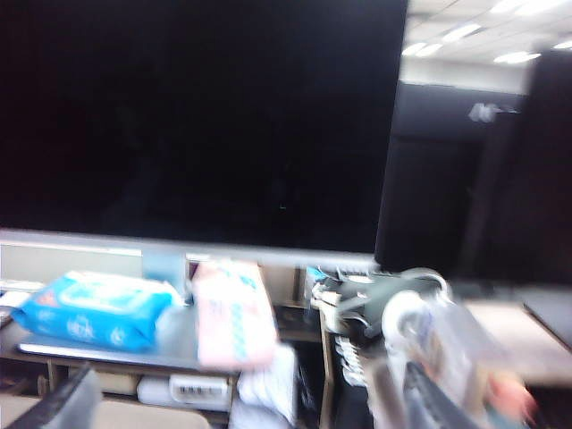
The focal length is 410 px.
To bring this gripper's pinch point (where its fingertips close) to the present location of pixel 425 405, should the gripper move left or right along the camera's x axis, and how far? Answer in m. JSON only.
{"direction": "right", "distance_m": 0.035}

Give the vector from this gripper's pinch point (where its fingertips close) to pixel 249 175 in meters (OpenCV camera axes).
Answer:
(-0.047, -0.088, 0.450)

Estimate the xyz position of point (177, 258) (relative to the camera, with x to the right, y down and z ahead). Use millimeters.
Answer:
(-191, 77, 684)

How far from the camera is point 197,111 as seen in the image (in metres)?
0.527

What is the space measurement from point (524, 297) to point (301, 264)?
436 millimetres

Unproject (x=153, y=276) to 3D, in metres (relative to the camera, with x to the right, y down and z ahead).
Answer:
(-0.235, 0.108, 0.693)

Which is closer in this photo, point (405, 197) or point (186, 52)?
point (186, 52)

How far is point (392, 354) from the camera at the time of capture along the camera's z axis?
709 millimetres

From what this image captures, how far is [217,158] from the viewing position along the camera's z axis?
54.1 cm

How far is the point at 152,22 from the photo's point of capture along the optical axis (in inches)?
19.75

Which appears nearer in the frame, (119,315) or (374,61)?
(374,61)

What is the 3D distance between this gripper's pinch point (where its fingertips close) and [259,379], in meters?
0.486

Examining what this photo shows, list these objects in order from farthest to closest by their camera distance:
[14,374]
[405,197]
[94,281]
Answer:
[405,197] → [94,281] → [14,374]

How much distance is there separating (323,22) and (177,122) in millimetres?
223

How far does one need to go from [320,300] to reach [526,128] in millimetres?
463

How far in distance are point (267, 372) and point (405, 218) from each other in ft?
1.334

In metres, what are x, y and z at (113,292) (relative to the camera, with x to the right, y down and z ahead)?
(-0.271, 0.121, 0.620)

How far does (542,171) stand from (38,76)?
30.41 inches

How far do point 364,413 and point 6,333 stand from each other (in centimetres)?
52.2

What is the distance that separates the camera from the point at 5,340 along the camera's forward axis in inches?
22.55

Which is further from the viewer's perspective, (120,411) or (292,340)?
(292,340)

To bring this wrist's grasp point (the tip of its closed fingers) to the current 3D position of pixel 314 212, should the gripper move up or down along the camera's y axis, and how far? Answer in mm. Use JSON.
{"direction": "up", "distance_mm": 38}

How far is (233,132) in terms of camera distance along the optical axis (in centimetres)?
53.2

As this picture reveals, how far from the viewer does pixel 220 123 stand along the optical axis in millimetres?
530

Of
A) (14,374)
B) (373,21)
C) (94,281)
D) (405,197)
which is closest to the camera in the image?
(373,21)

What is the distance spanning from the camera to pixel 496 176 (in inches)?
29.20

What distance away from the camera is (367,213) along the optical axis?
1.815ft
